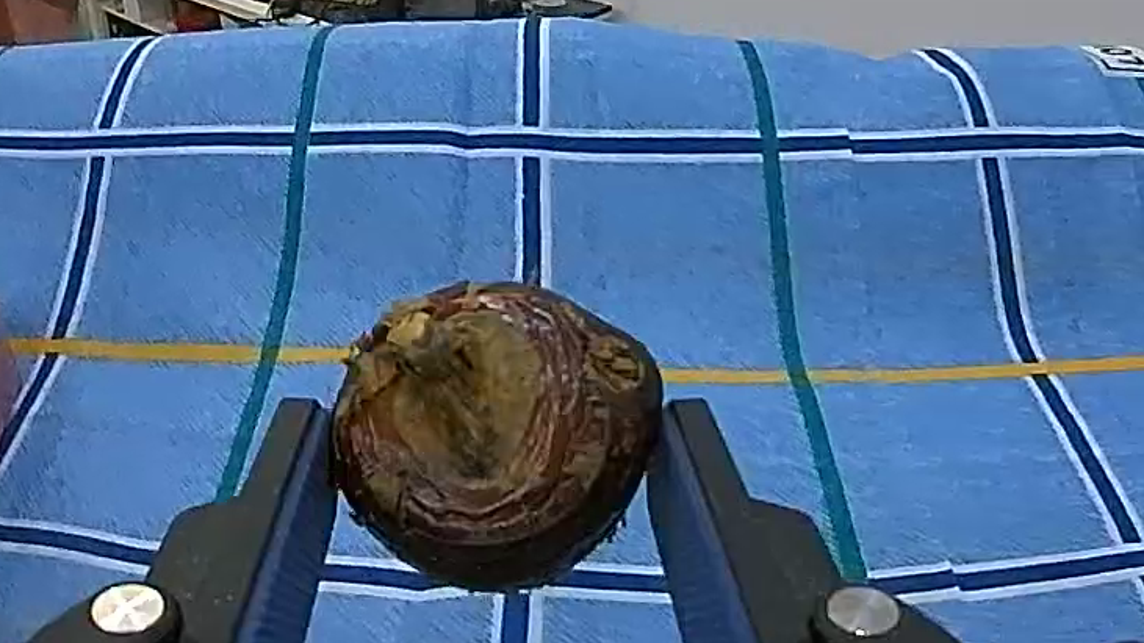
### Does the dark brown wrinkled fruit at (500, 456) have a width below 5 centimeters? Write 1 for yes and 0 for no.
1

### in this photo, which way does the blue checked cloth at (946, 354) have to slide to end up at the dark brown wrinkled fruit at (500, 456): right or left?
Left.

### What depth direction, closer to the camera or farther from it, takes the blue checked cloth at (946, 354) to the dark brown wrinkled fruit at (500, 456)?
Closer.

